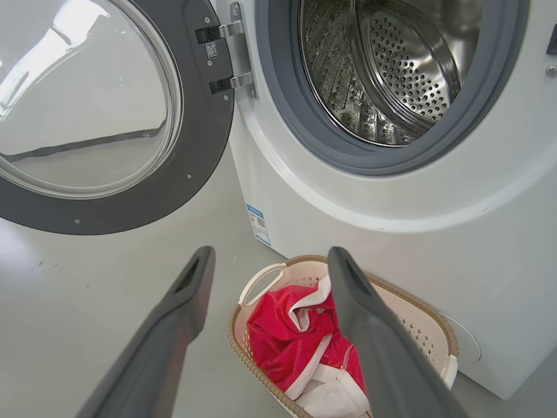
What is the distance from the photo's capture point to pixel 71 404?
0.523m

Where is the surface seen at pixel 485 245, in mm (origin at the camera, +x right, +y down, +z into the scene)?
(234, 42, 328)

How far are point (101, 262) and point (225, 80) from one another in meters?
0.740

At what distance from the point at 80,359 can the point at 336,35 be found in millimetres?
986

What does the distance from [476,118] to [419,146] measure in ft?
0.209

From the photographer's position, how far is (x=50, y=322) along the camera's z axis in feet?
2.308

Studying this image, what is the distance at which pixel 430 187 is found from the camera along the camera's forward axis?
0.369m

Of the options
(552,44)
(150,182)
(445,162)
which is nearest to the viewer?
(552,44)

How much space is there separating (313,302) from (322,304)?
0.101 ft

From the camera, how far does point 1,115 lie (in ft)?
1.187

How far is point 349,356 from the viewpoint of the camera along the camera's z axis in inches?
16.51

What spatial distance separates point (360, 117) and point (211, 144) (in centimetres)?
39.0

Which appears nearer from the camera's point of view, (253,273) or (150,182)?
(150,182)

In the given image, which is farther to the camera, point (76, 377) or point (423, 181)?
point (76, 377)

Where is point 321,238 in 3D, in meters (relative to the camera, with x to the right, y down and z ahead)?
(0.083, 0.059, 0.566)

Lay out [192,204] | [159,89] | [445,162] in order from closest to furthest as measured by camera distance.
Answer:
[445,162]
[159,89]
[192,204]

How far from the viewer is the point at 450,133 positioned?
12.70 inches

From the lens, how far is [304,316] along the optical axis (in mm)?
462

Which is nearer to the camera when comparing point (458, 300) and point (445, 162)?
point (445, 162)

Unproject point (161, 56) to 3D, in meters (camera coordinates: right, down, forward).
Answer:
(-0.177, -0.228, 0.430)

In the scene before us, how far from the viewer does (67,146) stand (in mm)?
418

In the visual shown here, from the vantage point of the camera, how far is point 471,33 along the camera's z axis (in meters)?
0.567

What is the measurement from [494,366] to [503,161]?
30.3cm
